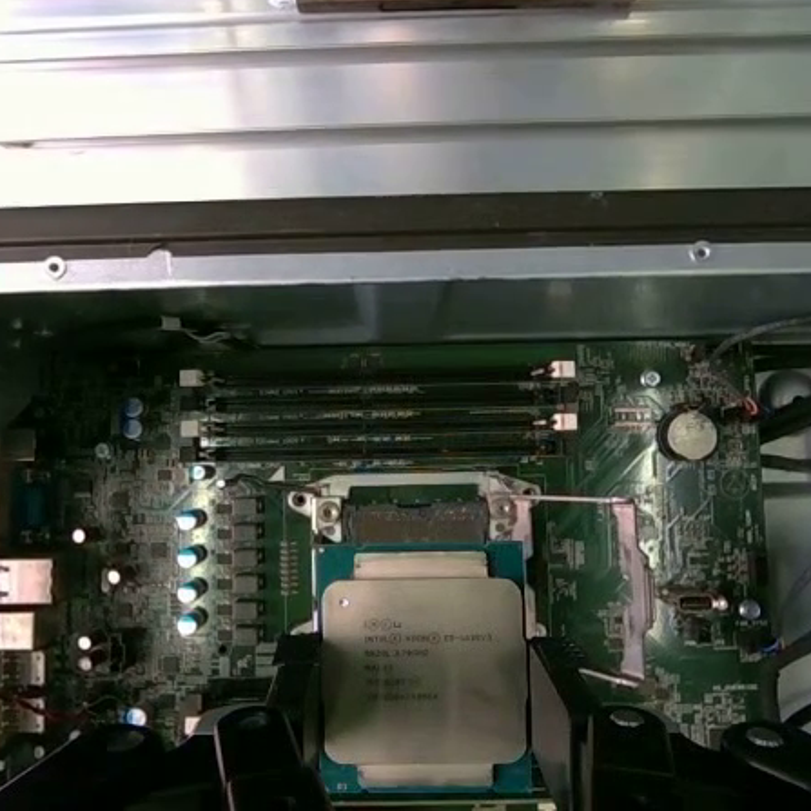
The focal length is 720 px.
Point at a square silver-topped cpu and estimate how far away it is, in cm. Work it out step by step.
Position in the image: (425, 655)
Endpoints: (423, 579), (423, 766)
Span in pixels = 766 - 579 = 187 px
True span ≈ 3.8 cm
Distance = focal length × true span / span in pixels = 720 × 3.8 / 187 = 14.6 cm
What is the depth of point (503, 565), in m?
0.155
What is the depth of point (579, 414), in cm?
29.7
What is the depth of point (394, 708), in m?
0.147
